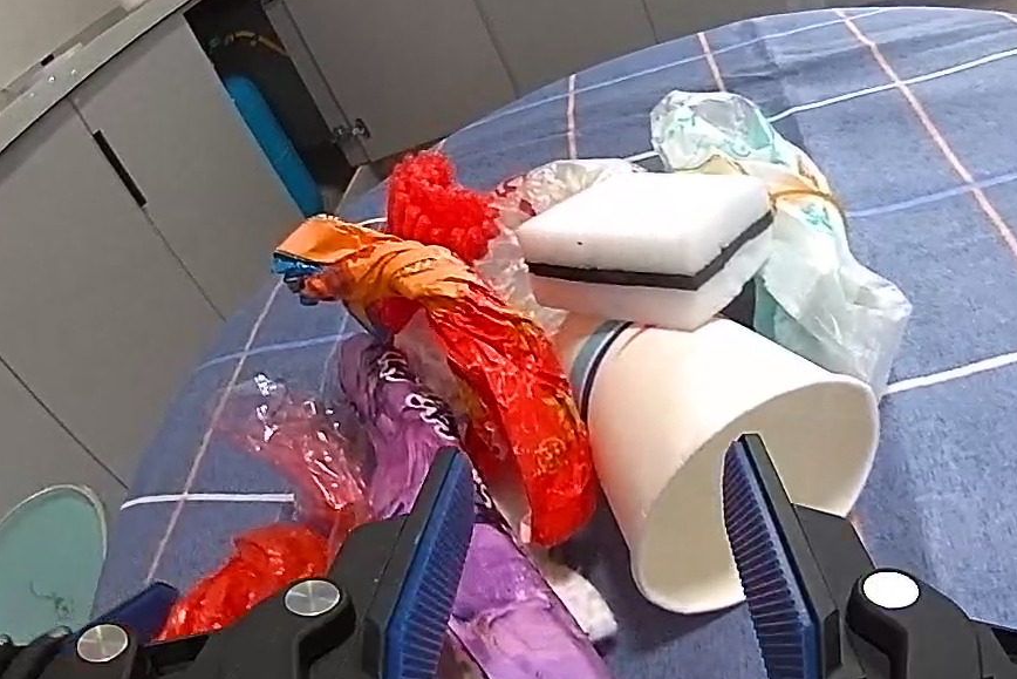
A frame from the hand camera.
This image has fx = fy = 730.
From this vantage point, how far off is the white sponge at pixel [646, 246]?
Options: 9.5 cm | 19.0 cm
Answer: 19.0 cm
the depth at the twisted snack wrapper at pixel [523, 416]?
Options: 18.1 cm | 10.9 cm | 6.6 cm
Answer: 18.1 cm
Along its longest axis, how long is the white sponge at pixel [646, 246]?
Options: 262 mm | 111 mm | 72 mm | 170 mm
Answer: 72 mm
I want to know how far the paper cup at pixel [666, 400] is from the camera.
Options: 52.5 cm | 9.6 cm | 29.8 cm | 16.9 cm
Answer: 16.9 cm
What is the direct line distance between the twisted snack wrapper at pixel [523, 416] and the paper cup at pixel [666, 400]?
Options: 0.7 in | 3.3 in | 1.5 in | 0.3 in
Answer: 1.5 in
